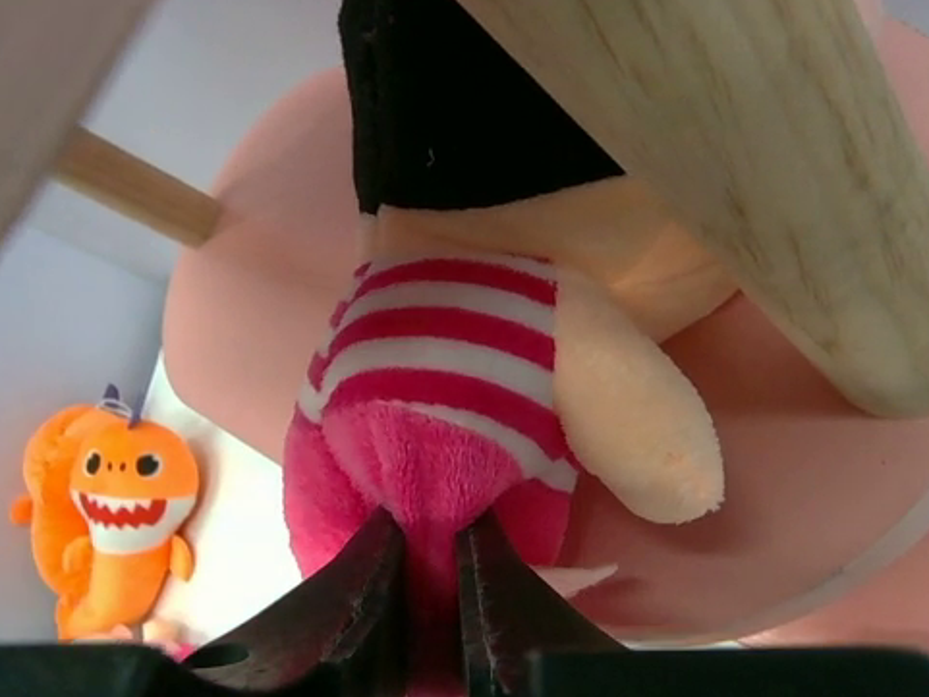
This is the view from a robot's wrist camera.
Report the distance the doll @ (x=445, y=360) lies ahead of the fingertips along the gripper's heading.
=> I'd say 1.6 cm.
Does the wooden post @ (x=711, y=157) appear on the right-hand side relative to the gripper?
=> yes
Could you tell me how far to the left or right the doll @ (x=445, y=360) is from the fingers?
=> Something like 0.2 cm right.
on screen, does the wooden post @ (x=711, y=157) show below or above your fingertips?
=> In the shot, the wooden post @ (x=711, y=157) is above the fingertips.
